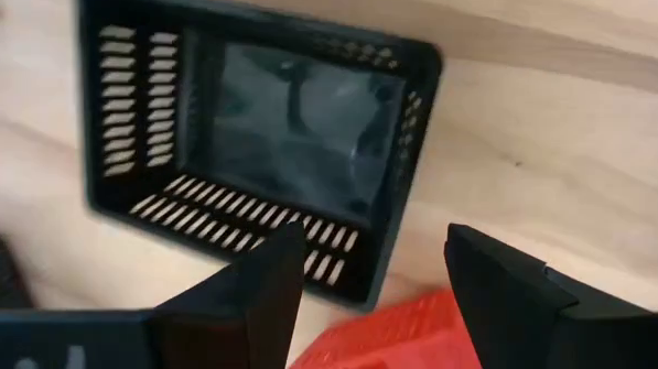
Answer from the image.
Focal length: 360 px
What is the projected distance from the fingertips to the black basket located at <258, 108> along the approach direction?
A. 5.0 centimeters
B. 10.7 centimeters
B
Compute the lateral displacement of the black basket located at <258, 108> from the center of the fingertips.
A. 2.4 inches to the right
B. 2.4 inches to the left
B
